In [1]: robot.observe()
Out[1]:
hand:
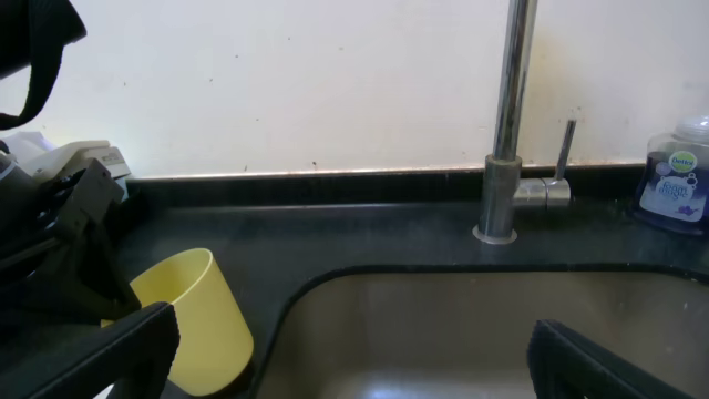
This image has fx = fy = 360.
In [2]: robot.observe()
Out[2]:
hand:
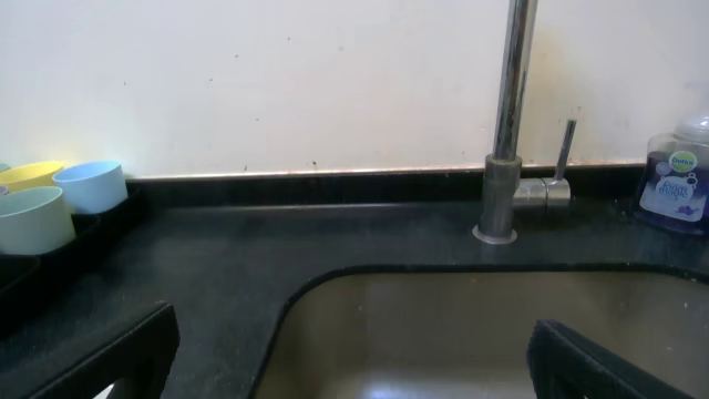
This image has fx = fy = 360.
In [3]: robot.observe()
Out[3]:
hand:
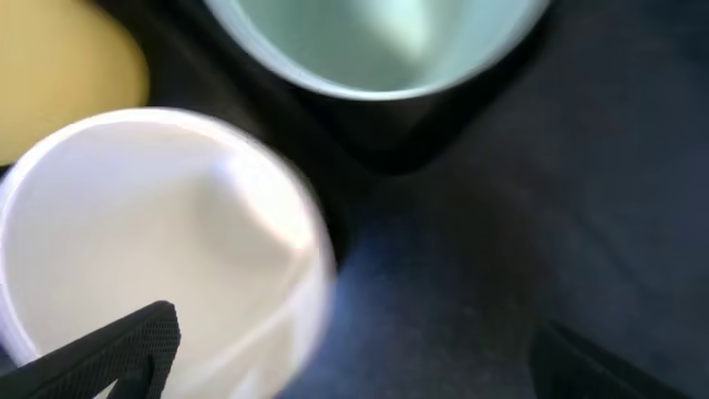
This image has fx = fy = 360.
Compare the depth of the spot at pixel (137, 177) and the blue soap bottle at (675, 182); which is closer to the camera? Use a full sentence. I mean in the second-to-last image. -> In the depth comparison of the spot at pixel (137, 177) and the blue soap bottle at (675, 182), the closer one is the blue soap bottle at (675, 182).
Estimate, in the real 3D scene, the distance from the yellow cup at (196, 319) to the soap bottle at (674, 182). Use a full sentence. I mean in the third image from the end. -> Measured point to point, the yellow cup at (196, 319) and the soap bottle at (674, 182) are 51.1 centimeters apart.
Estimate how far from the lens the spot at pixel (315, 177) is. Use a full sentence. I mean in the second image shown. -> From where the picture was taken, the spot at pixel (315, 177) is about 49.5 centimeters away.
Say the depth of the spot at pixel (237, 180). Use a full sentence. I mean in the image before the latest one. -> From the lens, the spot at pixel (237, 180) is about 50.4 centimeters away.
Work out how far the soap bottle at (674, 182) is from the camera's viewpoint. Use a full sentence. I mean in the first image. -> The soap bottle at (674, 182) is at a depth of 41.2 centimeters.
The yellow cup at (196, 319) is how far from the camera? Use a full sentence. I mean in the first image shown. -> Measured from the camera, the yellow cup at (196, 319) is 22.6 centimeters away.
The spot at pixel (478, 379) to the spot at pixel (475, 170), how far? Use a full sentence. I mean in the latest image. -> The 3D distance between the spot at pixel (478, 379) and the spot at pixel (475, 170) comes to 10.2 centimeters.
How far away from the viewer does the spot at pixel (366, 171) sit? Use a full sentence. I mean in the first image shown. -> Along the camera's viewing axis, the spot at pixel (366, 171) is 49.3 centimeters out.
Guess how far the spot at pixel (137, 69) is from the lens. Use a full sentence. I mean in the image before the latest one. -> The spot at pixel (137, 69) sits 46.2 centimeters from the camera.
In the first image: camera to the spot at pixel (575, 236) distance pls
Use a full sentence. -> The distance between the lens and the spot at pixel (575, 236) is 41.7 centimeters.
